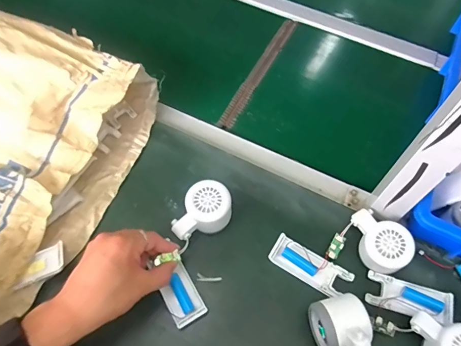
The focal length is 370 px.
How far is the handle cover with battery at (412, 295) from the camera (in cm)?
45.5
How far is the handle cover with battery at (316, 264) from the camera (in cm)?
46.8
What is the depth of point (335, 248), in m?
0.47
